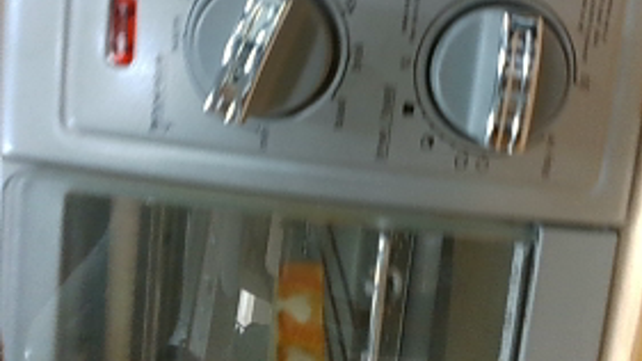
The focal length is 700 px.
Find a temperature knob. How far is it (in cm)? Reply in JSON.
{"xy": [266, 30], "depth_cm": 16.2}
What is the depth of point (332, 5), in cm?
18.2
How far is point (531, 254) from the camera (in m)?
0.201
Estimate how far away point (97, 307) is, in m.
0.210
